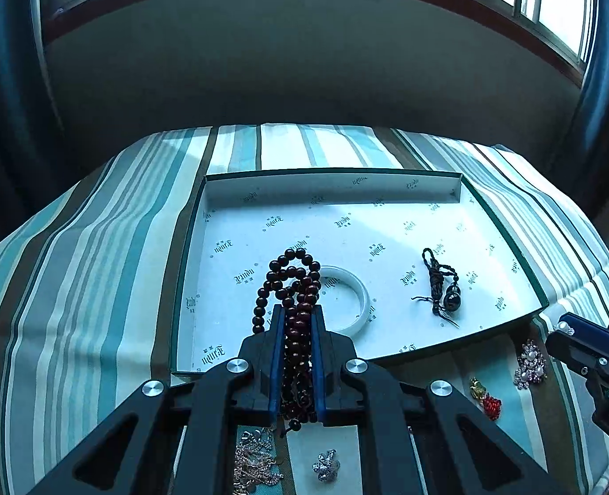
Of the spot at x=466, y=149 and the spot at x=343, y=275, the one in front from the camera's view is the spot at x=343, y=275.
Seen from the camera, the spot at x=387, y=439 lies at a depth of 1.8 in.
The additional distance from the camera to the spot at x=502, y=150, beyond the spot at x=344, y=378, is 19.4 in.
